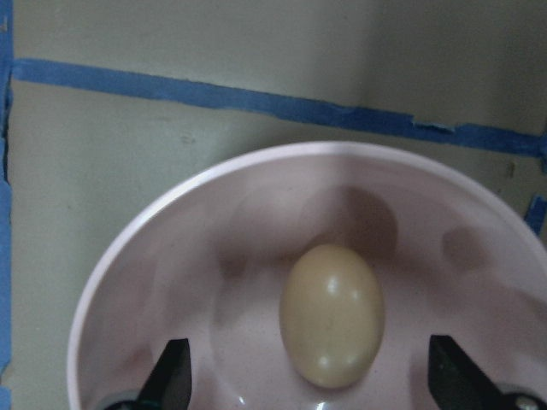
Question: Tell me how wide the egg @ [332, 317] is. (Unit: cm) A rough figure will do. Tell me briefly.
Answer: Somewhere near 4cm.

